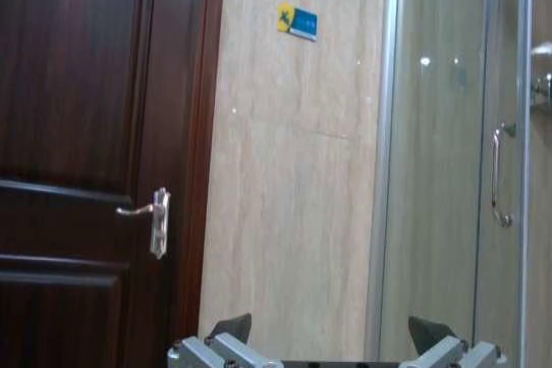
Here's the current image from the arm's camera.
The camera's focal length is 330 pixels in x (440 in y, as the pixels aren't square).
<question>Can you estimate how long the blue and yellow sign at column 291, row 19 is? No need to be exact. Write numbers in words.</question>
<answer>Twelve centimetres</answer>
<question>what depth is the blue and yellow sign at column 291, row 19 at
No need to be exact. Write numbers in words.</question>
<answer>One hundred centimetres</answer>
